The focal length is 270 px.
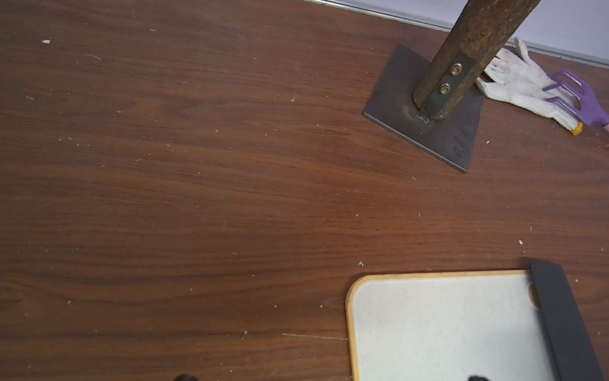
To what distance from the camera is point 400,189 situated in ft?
0.936

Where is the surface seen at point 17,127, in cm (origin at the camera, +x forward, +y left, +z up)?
(26.1, 24.0, 4.7)

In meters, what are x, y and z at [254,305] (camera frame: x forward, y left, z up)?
(0.215, 0.040, -0.088)

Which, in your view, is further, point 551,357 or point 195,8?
point 195,8

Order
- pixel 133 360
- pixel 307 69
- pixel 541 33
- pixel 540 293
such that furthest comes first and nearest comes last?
pixel 541 33
pixel 307 69
pixel 540 293
pixel 133 360

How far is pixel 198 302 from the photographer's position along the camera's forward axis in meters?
0.212

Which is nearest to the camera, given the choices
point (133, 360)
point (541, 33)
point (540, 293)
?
point (133, 360)

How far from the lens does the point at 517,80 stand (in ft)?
1.268

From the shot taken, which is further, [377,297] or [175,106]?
[175,106]

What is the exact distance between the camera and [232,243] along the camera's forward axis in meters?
0.236

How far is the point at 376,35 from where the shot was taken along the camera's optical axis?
1.298 feet

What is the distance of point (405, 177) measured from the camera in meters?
0.293

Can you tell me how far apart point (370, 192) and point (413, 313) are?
4.63 inches

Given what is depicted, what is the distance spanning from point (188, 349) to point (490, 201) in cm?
33.4

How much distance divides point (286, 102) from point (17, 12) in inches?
10.69

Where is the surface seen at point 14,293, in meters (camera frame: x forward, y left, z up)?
(0.203, 0.202, -0.068)

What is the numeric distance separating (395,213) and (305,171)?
0.102 meters

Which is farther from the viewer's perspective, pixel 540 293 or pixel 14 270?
pixel 540 293

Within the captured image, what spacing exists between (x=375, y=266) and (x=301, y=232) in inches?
2.97

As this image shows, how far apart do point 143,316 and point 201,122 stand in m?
0.172

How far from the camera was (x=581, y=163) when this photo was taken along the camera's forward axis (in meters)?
0.350

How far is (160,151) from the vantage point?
10.52 inches

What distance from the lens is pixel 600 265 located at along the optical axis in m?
0.281
